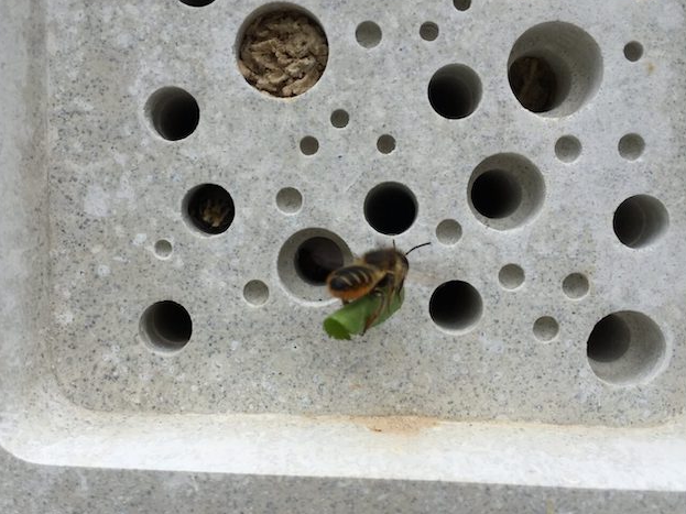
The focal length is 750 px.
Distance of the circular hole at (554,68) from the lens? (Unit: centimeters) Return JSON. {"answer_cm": 10}
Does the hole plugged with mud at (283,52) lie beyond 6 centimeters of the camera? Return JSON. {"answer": true}
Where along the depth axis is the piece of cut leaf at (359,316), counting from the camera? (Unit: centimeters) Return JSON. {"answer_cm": 9}
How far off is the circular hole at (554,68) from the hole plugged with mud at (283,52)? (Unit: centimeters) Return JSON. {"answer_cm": 4}
